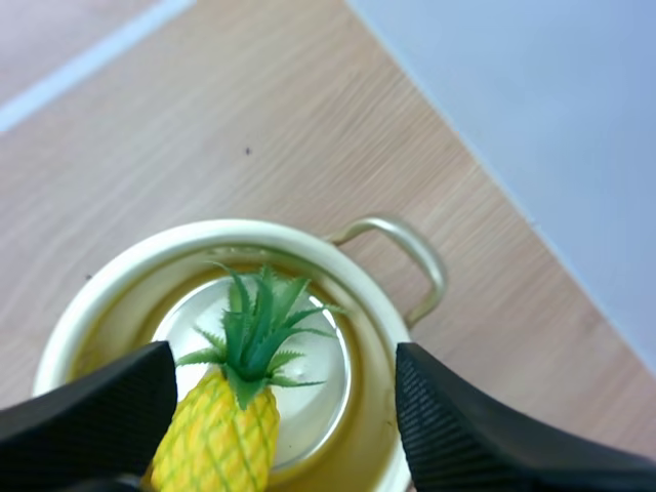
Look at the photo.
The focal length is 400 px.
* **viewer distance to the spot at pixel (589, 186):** 27.5 cm
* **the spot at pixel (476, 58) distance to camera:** 27.4 cm
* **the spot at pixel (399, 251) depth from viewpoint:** 25.8 cm
